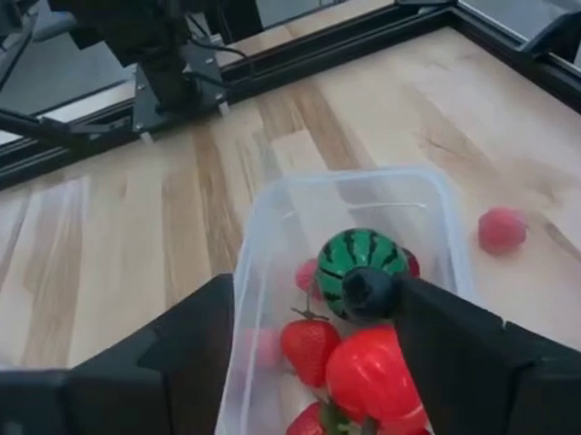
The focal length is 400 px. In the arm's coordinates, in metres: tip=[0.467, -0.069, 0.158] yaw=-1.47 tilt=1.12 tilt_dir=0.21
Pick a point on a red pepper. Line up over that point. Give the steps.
Red pepper: pixel (368, 375)
Spot straight below the gripper: below the image
Gap right in the image ≈ 0.011 m
Gap up in the image ≈ 0.019 m
Image right, in the arm's axes = (cos(yaw), sin(yaw)) = (cos(-1.47), sin(-1.47)) = (0.101, -0.995)
Image up, in the arm's axes = (-sin(yaw), cos(yaw)) = (0.995, 0.101)
Move = gap right · image right + gap up · image up = 0.011 · (0.101, -0.995) + 0.019 · (0.995, 0.101) = (0.020, -0.009) m
Goal = tip + move = (0.467, -0.069) + (0.020, -0.009) = (0.487, -0.078) m
Length of the move = √(0.020² + (-0.009)²) = 0.022 m
Lined up before the move (within 0.02 m)? 0.022 ≥ 0.02, so no
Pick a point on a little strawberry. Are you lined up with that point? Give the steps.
Little strawberry: pixel (306, 346)
Spot straight below the gripper: below the image
Gap right in the image ≈ -0.023 m
Gap up in the image ≈ 0.047 m
Image right, in the arm's axes = (cos(yaw), sin(yaw)) = (cos(-1.47), sin(-1.47)) = (0.101, -0.995)
Image up, in the arm's axes = (-sin(yaw), cos(yaw)) = (0.995, 0.101)
Move = gap right · image right + gap up · image up = -0.023 · (0.101, -0.995) + 0.047 · (0.995, 0.101) = (0.044, 0.028) m
Goal = tip + move = (0.467, -0.069) + (0.044, 0.028) = (0.511, -0.041) m
Length of the move = √(0.044² + 0.028²) = 0.052 m
Lined up (within 0.02 m)? 0.052 ≥ 0.02, so no
